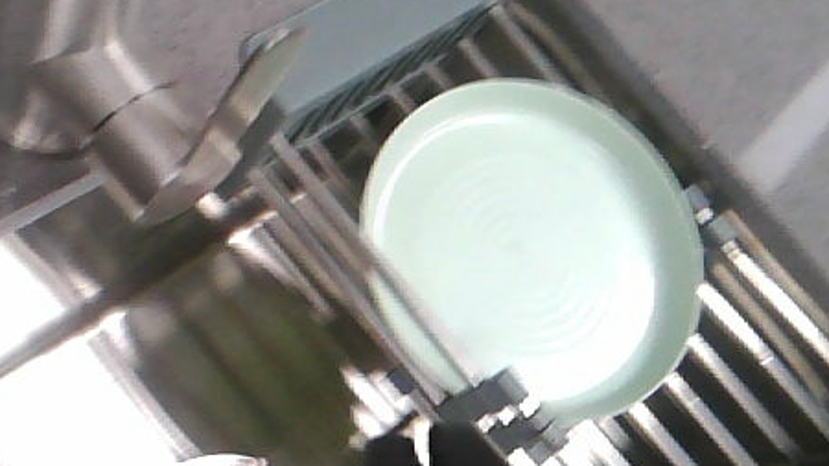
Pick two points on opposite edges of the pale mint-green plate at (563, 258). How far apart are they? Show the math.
Real span: about 17.7 cm
Opposite edges: (431, 100), (662, 377)
Span in the image = sqrt((662 - 431)^2 + (377 - 100)^2) = 361 px
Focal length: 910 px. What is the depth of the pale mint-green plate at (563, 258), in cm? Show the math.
Depth = focal length * real span / span in the image = 910 * 17.7 / 361 = 44.6 cm
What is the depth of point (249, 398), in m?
0.519
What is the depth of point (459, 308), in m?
0.444
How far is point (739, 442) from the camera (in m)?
0.493
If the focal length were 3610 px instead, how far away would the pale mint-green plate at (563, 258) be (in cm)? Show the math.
Depth = focal length * real span / span in the image = 3610 * 17.7 / 361 = 177.0 cm
